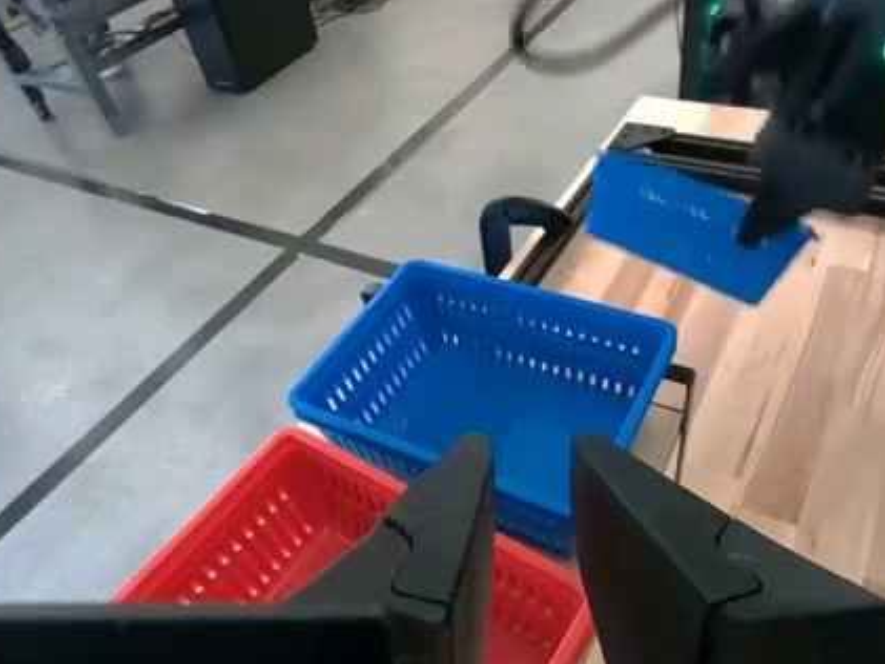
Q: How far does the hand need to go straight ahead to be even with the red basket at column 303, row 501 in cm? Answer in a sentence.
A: Along the tool axis, the red basket at column 303, row 501 sits beyond the tool tip by 17.2 cm.
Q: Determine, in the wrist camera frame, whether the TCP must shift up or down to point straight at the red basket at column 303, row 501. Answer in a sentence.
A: For the jaws to point directly at the red basket at column 303, row 501, the camera frame direction is down.
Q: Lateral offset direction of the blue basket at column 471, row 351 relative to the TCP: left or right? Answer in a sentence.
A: Horizontally, the blue basket at column 471, row 351 is offset from the gripper to the left.
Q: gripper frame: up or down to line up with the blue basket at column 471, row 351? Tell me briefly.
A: It's down in the gripper's frame.
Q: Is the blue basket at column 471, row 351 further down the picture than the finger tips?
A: No.
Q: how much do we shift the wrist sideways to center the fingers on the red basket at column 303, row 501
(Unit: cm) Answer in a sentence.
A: For the fingers to line up with the red basket at column 303, row 501, the hand should shift 9.1 cm to the left.
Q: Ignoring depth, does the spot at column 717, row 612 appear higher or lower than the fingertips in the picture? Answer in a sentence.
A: The spot at column 717, row 612 is lower in the picture.
